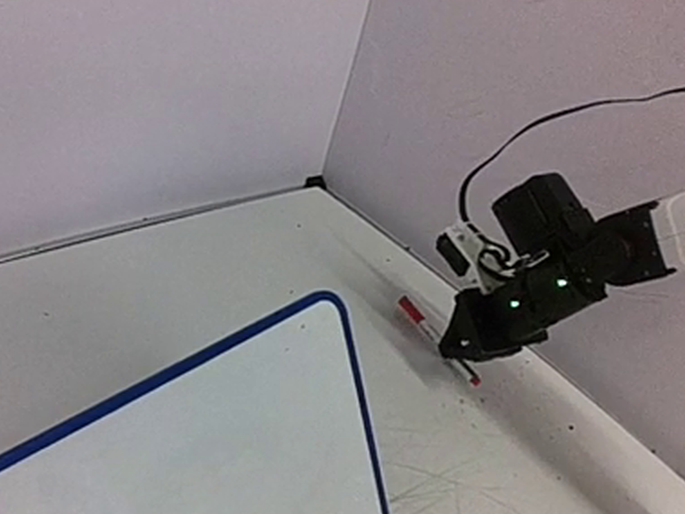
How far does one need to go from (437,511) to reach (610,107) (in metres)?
0.458

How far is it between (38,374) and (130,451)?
0.294 meters

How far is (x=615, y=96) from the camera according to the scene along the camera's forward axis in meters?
0.618

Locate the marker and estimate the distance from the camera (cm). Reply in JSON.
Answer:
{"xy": [417, 316], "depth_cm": 70.3}

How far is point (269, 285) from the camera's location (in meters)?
0.694

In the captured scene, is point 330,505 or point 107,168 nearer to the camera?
point 330,505

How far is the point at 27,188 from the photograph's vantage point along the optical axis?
62.2 centimetres

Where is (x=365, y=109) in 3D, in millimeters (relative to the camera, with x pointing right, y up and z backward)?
(34, 216, -883)

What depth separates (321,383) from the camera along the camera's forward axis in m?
0.359

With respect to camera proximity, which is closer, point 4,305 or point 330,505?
point 330,505

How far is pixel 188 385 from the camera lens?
0.946 feet

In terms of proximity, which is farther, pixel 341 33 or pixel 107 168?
pixel 341 33

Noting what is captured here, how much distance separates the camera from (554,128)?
682 mm

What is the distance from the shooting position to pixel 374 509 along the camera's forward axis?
398 millimetres

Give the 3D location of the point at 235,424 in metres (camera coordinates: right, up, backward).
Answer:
(-0.056, -0.088, -0.310)

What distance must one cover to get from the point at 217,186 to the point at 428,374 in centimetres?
39.3

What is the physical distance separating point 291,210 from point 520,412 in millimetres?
412

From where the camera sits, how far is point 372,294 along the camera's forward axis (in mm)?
731
